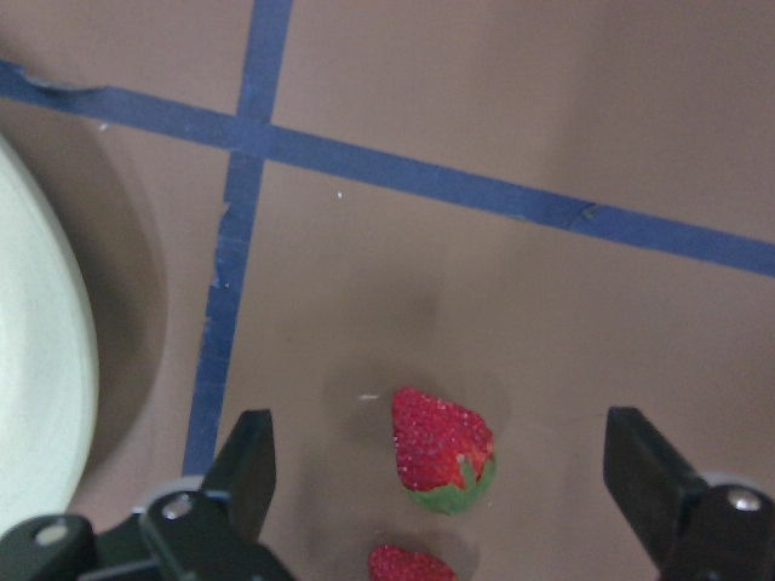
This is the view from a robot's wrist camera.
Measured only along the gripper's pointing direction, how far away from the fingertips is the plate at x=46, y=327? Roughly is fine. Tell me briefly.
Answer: About 5 mm.
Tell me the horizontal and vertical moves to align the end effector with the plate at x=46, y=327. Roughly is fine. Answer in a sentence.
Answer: Jog 112 mm left and 27 mm up.
